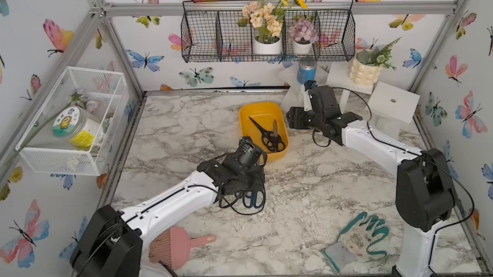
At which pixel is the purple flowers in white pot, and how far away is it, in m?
(302, 33), 0.900 m
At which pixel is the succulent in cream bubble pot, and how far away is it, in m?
(366, 65), 0.878 m
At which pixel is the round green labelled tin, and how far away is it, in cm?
(73, 124), 64.5 cm
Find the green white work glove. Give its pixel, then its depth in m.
(353, 243), 0.828 m
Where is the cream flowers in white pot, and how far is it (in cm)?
(266, 21), 82.3 cm
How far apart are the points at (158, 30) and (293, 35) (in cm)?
49.2
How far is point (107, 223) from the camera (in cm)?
43.5
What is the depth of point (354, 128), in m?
0.660
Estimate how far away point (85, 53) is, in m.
0.837
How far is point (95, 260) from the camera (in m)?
0.444
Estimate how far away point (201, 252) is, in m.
0.831
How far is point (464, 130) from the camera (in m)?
0.952
